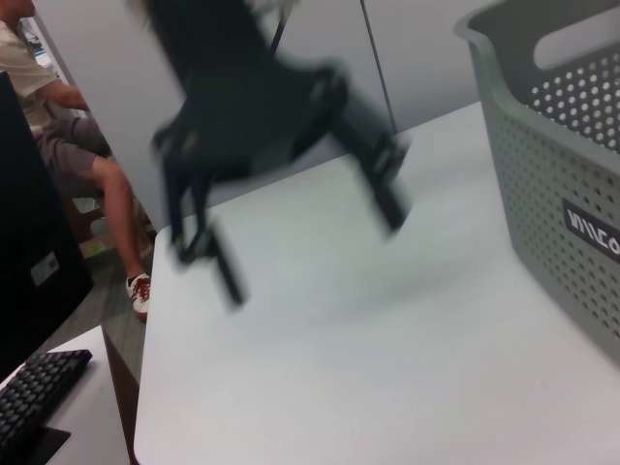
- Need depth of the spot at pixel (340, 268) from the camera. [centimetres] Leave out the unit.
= 55.3
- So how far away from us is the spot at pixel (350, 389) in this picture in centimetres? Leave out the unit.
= 42.1
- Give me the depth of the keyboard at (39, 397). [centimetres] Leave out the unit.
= 84.2
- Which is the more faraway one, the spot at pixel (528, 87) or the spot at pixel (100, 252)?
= spot at pixel (100, 252)
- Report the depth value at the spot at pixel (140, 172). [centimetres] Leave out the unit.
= 84.3
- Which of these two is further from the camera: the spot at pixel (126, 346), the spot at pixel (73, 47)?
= spot at pixel (126, 346)
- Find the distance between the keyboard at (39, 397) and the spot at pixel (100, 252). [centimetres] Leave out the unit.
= 159.6
